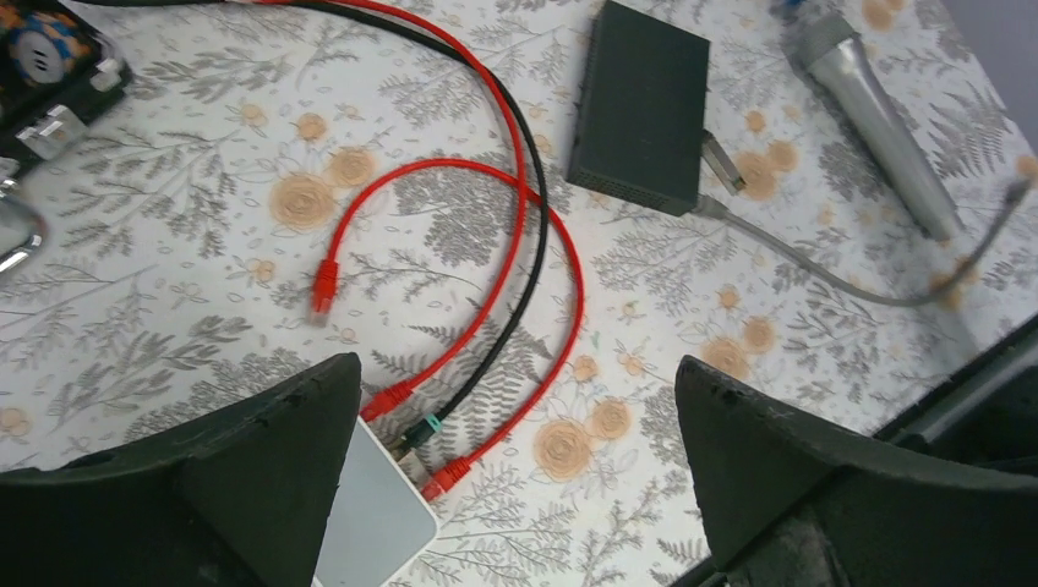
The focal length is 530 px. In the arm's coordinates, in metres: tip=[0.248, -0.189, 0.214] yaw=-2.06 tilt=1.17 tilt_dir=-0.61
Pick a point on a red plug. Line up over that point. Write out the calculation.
Red plug: pixel (326, 280)
Spot straight below the gripper: (429, 411)
Error right in the image ~ -0.068 m
Error up in the image ~ 0.077 m
Image right, in the arm's axes = (cos(yaw), sin(yaw)) = (cos(-2.06), sin(-2.06)) = (-0.470, -0.883)
Image up, in the arm's axes = (-sin(yaw), cos(yaw)) = (0.883, -0.470)
Move = error right * image right + error up * image up = -0.068 * (-0.470, -0.883) + 0.077 * (0.883, -0.470) = (0.100, 0.024) m
Target = tip + move = (0.248, -0.189) + (0.100, 0.024) = (0.348, -0.165) m
Length of the move = sqrt(0.100**2 + 0.024**2) = 0.103 m
Lined up before the move (within 0.02 m)? 0.103 >= 0.02, so no
